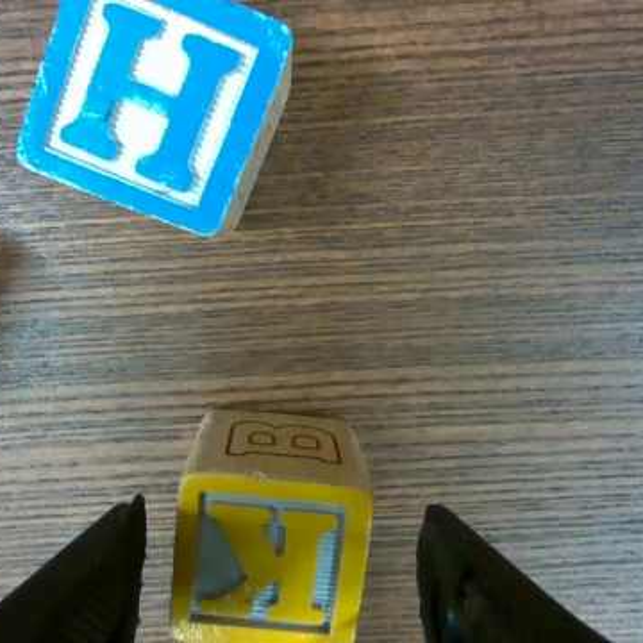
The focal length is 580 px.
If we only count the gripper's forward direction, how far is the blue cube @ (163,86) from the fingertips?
Roughly 15 millimeters ahead of the tips.
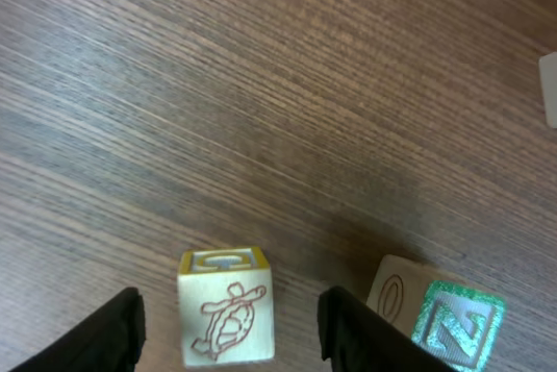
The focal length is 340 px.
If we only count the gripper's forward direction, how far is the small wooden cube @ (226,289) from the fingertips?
Roughly 12 millimeters ahead of the tips.
